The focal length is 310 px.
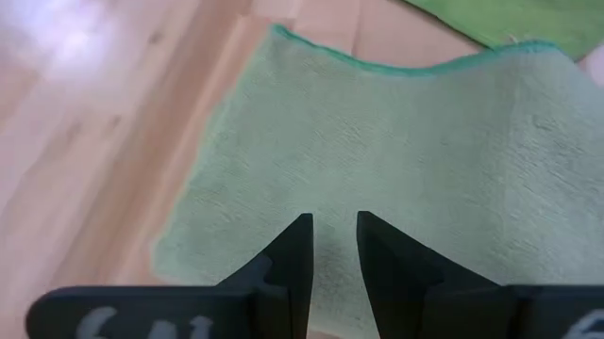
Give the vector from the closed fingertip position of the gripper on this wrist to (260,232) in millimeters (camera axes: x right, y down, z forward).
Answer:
(-31, 10, 38)

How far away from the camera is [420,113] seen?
0.17 meters

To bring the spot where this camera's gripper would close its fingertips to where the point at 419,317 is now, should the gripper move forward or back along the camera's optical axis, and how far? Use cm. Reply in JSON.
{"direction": "back", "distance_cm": 5.1}

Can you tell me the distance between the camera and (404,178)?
0.15 m

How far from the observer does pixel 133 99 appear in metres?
0.20

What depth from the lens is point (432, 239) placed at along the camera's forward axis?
137 mm

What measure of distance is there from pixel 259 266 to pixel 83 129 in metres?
0.19

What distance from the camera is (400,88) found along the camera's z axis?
17.3 cm

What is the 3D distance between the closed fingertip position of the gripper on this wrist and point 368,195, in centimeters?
4.5

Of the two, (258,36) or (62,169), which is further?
(258,36)

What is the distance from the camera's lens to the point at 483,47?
183 mm

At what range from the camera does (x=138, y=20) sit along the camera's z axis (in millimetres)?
236

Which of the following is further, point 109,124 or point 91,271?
point 109,124

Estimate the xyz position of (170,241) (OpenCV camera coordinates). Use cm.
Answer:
(-6.7, 3.4, 15.2)

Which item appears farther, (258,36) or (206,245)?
(258,36)

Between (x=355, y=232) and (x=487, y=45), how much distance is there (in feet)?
0.46

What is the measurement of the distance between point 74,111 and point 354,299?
0.691 ft

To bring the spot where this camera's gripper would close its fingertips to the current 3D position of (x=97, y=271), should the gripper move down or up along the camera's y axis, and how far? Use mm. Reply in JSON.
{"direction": "down", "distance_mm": 30}

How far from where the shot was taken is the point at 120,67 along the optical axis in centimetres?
21.4

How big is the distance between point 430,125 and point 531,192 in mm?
55

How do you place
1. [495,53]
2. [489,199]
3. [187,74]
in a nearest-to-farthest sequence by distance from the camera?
1. [489,199]
2. [495,53]
3. [187,74]

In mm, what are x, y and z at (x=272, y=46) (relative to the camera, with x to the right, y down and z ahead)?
(-22, -83, 200)

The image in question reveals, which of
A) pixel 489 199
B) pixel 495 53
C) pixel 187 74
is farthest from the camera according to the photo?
pixel 187 74

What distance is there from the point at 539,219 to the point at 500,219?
16mm

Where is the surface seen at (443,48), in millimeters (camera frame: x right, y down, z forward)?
(85, -77, 187)

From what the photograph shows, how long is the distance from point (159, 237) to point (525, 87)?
0.20 m

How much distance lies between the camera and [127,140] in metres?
0.18
